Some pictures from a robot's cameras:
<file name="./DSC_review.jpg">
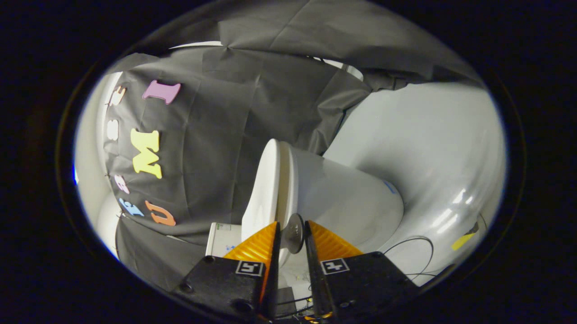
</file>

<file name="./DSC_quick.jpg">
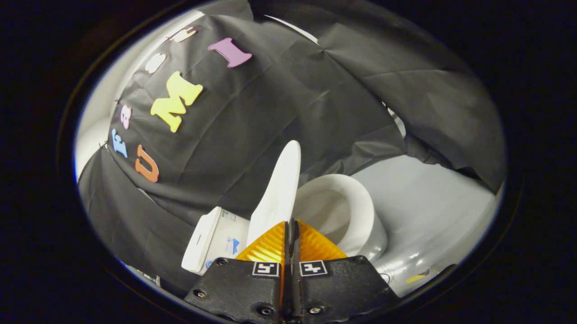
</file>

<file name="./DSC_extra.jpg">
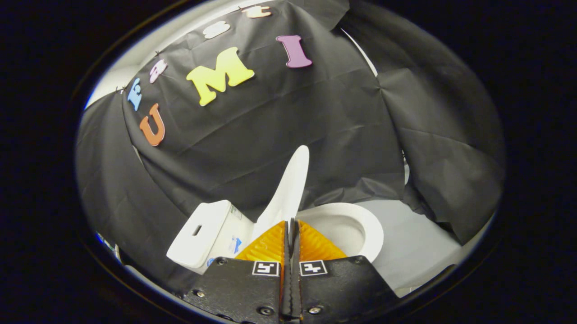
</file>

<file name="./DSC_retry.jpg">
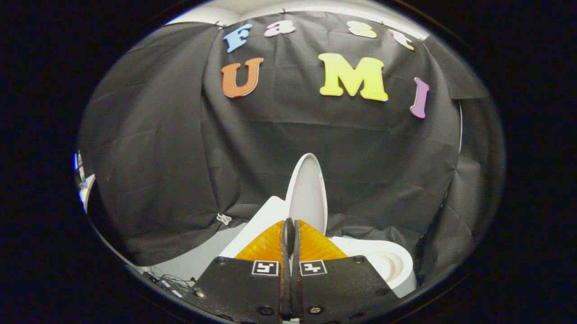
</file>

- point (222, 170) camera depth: 1.045 metres
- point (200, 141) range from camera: 0.865 metres
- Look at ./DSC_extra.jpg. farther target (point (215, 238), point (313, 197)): Point (313, 197)
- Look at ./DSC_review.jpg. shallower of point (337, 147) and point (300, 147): Point (337, 147)
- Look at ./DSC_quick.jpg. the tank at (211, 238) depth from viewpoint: 0.383 metres
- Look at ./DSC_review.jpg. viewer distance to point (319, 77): 0.690 metres
